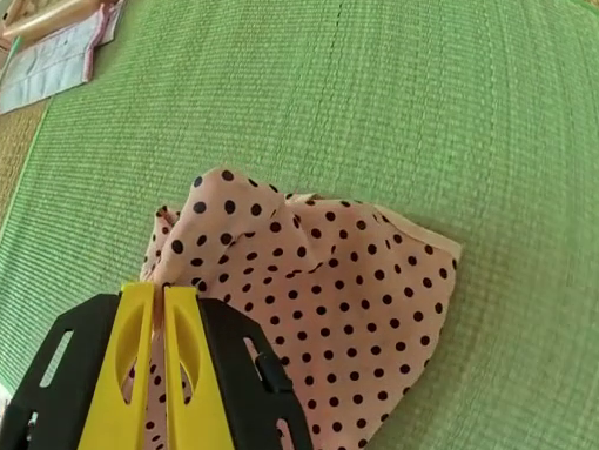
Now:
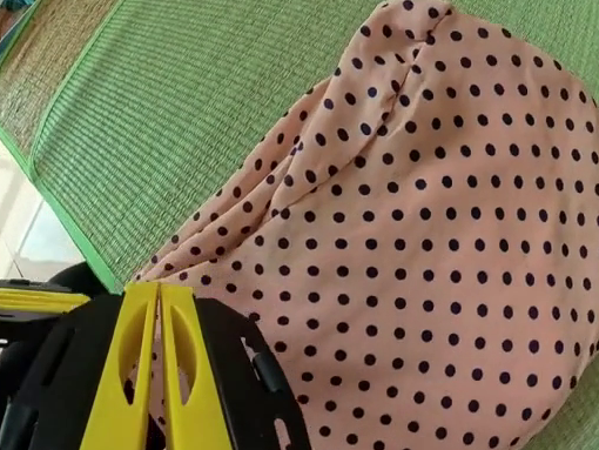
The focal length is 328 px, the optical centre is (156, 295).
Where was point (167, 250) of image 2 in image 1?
hidden
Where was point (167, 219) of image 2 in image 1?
hidden
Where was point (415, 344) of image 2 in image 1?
hidden
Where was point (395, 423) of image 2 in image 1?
out of view
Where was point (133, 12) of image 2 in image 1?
[20, 217]
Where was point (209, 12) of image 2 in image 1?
[67, 216]
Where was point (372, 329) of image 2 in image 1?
hidden
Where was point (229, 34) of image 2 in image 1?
[81, 236]
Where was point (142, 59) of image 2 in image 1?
[33, 261]
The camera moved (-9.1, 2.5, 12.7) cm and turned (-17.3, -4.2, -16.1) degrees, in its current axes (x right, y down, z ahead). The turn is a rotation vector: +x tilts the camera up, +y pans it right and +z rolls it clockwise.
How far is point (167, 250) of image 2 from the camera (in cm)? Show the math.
In image 1: hidden, so can't triangulate
Depth ≈ 24.6 cm
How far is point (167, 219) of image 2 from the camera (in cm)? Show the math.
In image 1: hidden, so can't triangulate
Depth ≈ 26.4 cm
